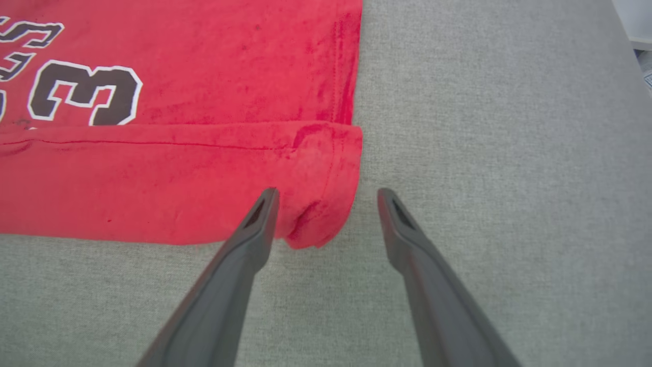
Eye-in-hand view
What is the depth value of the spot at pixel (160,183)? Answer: Estimated at 0.147 m.
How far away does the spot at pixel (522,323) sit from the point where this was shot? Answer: Somewhere near 0.150 m.
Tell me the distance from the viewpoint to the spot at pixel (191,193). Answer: About 0.147 m.
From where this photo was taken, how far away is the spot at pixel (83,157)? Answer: Roughly 0.148 m.
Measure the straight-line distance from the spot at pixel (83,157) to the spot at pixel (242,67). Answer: Estimated: 0.113 m.
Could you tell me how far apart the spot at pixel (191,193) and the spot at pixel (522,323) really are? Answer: About 0.219 m, straight-line.
